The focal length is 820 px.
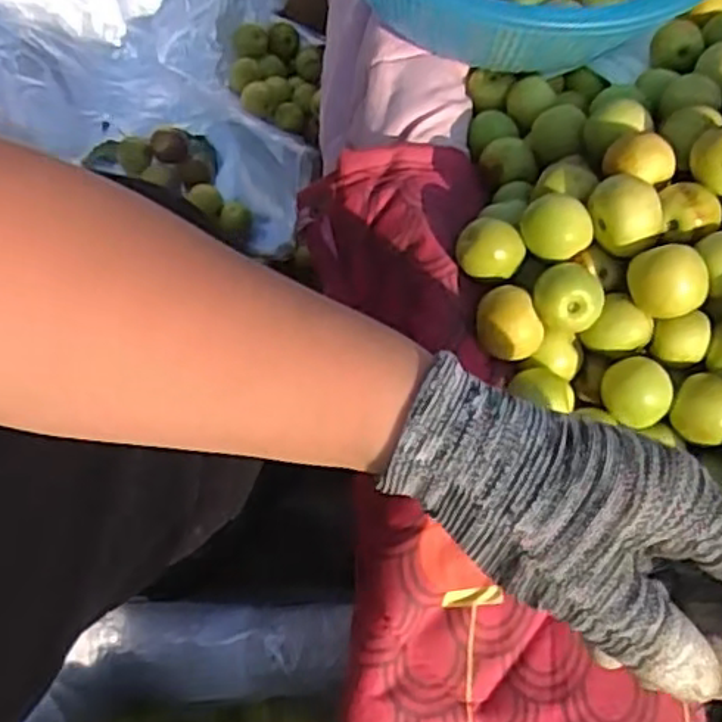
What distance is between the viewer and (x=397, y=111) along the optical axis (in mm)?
480

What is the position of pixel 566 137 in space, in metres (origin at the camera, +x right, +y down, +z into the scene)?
(0.115, -0.125, 0.449)

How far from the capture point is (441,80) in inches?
19.39

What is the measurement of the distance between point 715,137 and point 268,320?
0.250 metres

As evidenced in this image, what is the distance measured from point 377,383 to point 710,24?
1.223ft

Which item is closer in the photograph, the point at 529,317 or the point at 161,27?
the point at 529,317

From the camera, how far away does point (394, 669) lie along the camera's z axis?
352 millimetres

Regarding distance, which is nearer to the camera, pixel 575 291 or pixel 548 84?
pixel 575 291

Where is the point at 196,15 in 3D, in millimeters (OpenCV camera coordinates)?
(-170, -362, 854)

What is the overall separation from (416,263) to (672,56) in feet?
0.712

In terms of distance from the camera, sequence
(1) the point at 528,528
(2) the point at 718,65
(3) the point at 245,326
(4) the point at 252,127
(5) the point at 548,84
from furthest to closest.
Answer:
(4) the point at 252,127, (5) the point at 548,84, (2) the point at 718,65, (3) the point at 245,326, (1) the point at 528,528

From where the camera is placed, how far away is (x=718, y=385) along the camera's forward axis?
377 mm

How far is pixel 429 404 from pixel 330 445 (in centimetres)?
4.2

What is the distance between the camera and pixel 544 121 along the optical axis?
46.6 cm

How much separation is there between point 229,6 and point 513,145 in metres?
0.534

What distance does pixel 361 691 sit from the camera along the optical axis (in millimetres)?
349

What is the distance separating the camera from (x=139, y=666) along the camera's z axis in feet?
1.695

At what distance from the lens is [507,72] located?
1.598ft

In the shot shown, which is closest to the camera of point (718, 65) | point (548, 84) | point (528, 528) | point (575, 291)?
point (528, 528)

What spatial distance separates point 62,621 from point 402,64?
14.00 inches

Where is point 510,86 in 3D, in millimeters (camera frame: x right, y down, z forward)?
(92, -169, 492)

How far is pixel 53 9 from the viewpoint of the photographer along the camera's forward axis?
82.0cm

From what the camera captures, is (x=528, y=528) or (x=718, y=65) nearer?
(x=528, y=528)
